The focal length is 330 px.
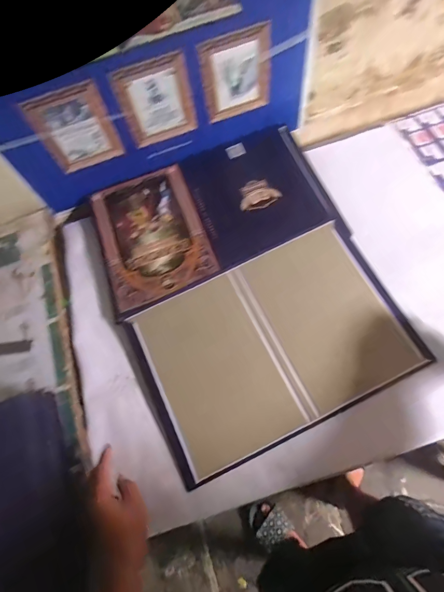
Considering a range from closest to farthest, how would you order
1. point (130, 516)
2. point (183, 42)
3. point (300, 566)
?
1. point (130, 516)
2. point (183, 42)
3. point (300, 566)

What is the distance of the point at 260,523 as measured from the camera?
1085 mm

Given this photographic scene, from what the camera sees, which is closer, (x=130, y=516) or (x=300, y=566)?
(x=130, y=516)

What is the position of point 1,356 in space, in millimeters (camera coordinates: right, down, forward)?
(-380, 104, 577)

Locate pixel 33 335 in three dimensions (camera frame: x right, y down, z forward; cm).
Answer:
(-32.9, 6.8, 58.4)

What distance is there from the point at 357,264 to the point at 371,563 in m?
0.503

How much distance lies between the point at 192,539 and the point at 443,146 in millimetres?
1366

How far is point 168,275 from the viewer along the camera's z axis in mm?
619

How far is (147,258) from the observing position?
0.637m

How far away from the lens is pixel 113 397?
56.6 cm

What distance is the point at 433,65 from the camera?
73.4 cm

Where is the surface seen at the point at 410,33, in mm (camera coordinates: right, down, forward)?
(367, -512, 652)

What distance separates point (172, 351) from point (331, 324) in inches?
11.46

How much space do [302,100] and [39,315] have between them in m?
0.669

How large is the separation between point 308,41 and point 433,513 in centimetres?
86.2

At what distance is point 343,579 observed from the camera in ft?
1.831

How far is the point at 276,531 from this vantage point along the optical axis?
1.064 metres

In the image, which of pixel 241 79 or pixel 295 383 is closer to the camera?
pixel 295 383

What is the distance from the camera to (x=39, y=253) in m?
0.633

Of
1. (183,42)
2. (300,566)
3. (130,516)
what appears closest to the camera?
(130,516)

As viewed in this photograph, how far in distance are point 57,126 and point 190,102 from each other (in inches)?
9.32

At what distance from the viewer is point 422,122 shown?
28.27 inches

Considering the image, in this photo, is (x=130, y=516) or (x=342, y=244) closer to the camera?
(x=130, y=516)
